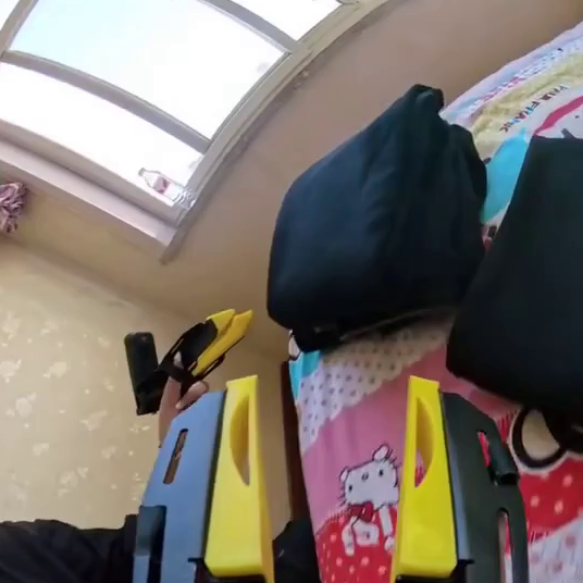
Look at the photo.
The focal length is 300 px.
In three-dimensional space, how far apart are the surface at (307,126) and the surface at (487,213)? Answer: roughly 91.4 cm
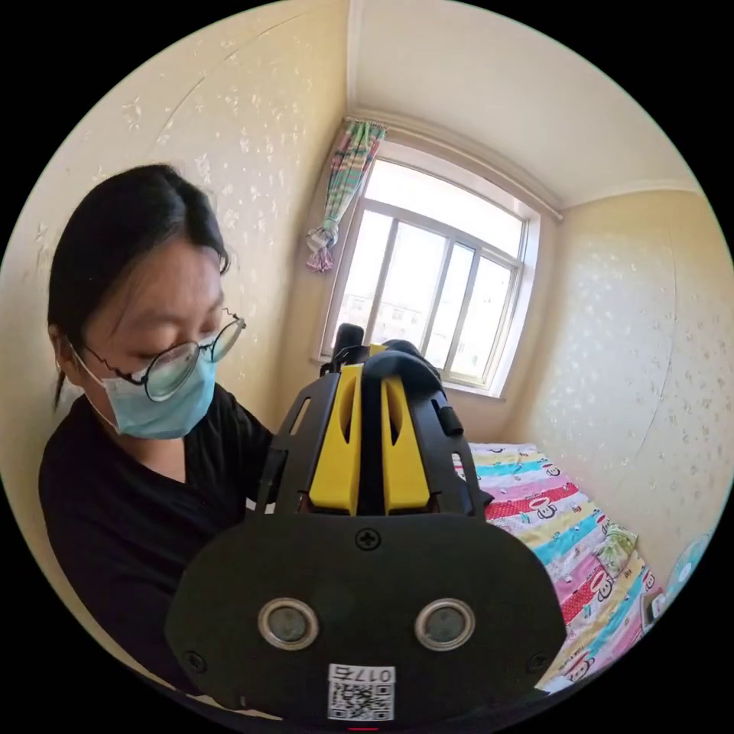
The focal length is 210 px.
In three-dimensional space, how far apart are the surface at (259,349) and the surface at (240,237)? Answer: roughly 67.7 cm
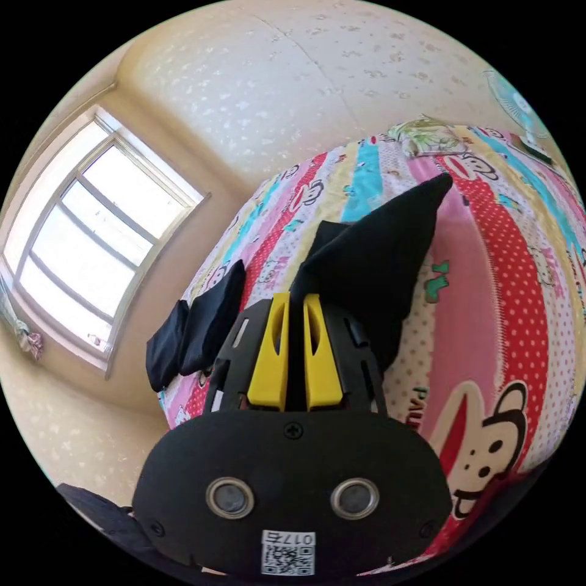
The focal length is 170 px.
In three-dimensional space, how far apart are the surface at (242,170) and the surface at (224,332)? Answer: roughly 149.9 cm
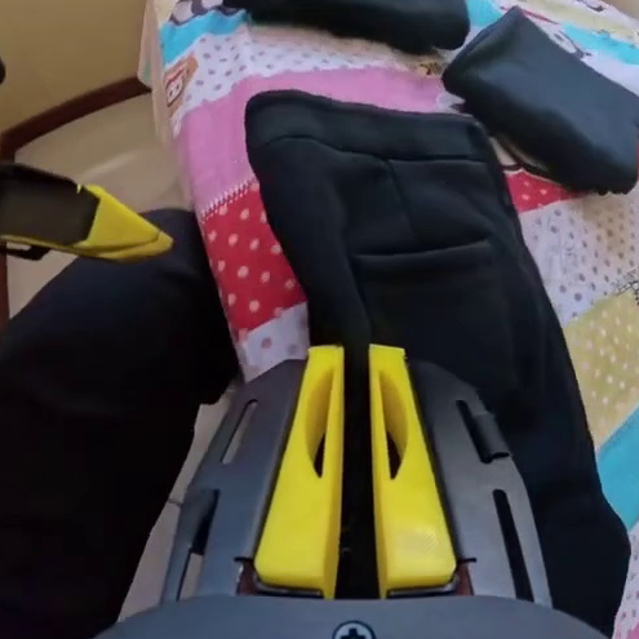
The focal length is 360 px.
In three-dimensional space, how far apart are the surface at (502,106) and the surface at (192,282)? Answer: roughly 34.3 cm
